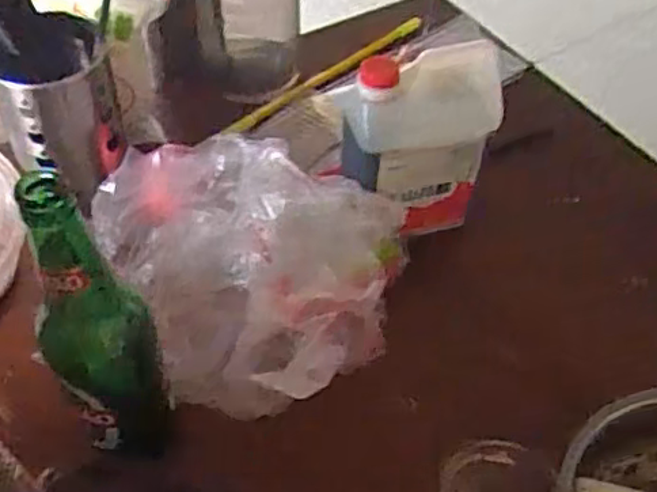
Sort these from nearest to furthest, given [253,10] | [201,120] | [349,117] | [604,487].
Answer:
[604,487]
[349,117]
[253,10]
[201,120]

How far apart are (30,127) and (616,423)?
0.490 m

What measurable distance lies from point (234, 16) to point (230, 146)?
20.0cm

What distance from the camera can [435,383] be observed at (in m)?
0.935

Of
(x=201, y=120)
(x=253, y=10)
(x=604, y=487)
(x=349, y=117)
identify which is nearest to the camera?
(x=604, y=487)

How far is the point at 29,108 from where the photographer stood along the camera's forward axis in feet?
1.901

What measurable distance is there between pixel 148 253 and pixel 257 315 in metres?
0.102

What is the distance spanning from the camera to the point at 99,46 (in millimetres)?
625

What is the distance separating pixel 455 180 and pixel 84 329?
1.124 ft

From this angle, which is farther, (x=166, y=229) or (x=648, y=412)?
(x=166, y=229)

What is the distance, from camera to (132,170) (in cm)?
60.2

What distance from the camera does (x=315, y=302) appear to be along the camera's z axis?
514 mm

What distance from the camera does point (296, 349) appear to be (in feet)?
1.694

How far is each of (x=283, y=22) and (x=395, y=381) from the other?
0.431 metres

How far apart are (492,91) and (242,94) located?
320mm

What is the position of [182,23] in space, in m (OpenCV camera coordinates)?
(-0.137, -0.206, 0.721)

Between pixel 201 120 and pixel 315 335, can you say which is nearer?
pixel 315 335

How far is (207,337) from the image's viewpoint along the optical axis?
2.013ft

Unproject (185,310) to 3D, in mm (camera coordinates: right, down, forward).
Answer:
(-119, 54, 621)

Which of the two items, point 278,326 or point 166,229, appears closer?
point 278,326

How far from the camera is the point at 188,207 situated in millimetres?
620

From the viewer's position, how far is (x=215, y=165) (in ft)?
1.968

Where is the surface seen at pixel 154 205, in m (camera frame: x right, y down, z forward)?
(-0.143, -0.032, 0.618)
